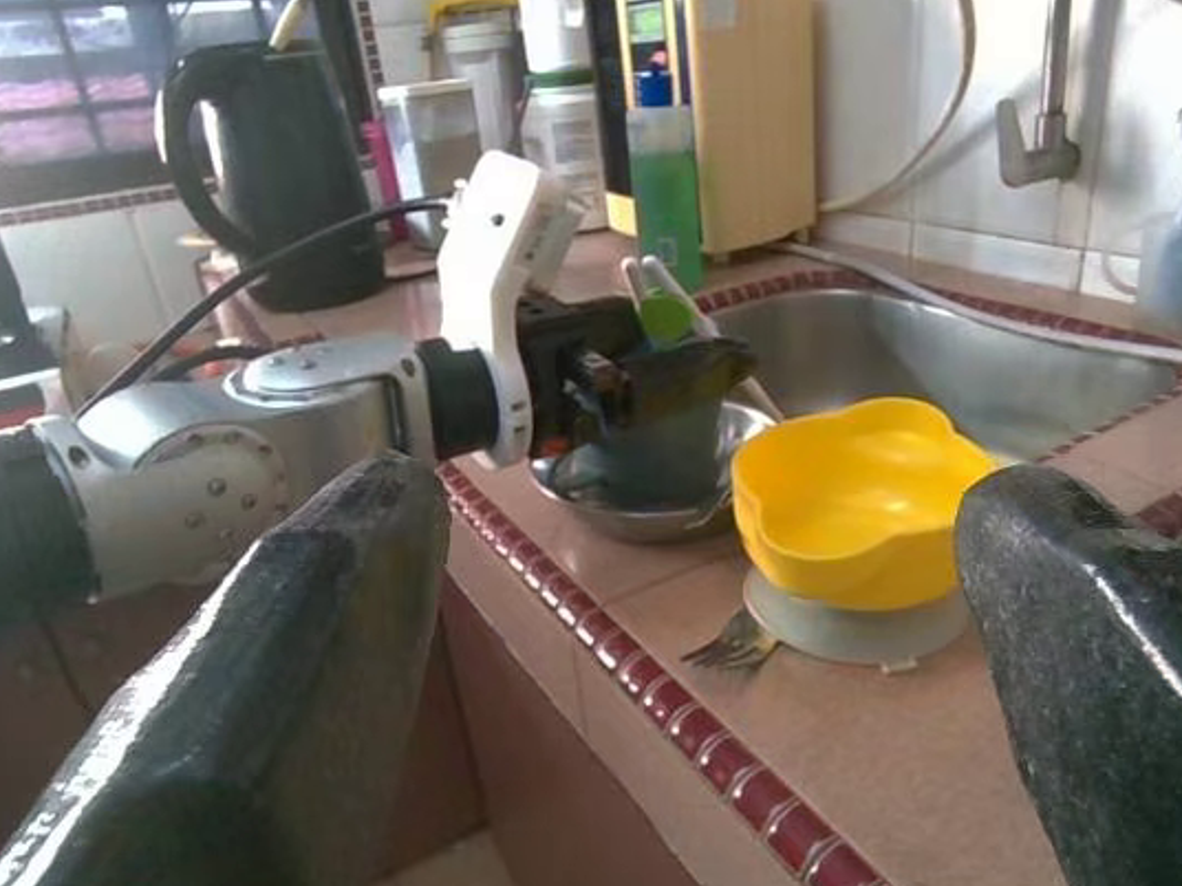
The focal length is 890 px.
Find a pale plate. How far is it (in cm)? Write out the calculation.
Location: (850, 622)
Opposite edges: (745, 610), (955, 635)
Apparent span = √((955 − 745)² + (635 − 610)²) = 211 px
Real span ≈ 8.7 cm
Depth = focal length × real span ÷ apparent span = 890 × 8.7 ÷ 211 = 36.7 cm
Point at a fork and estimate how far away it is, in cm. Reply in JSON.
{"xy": [731, 640], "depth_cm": 37.6}
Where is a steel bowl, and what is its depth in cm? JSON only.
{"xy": [651, 499], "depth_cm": 43.7}
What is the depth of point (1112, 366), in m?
0.659
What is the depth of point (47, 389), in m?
0.863
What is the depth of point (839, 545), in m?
0.394
